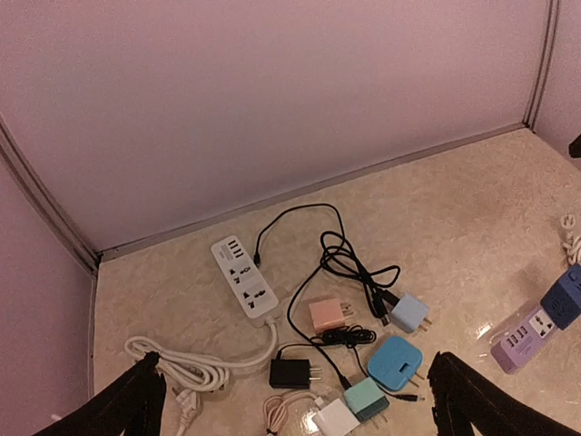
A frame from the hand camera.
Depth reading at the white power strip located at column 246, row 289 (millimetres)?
453 millimetres
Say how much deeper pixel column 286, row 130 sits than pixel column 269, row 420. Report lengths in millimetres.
214 millimetres
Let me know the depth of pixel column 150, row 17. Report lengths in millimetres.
357 millimetres
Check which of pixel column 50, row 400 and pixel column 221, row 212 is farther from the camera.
Pixel column 221, row 212
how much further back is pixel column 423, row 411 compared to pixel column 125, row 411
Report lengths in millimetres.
254 millimetres
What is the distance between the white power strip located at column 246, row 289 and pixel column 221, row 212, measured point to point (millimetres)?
228 millimetres
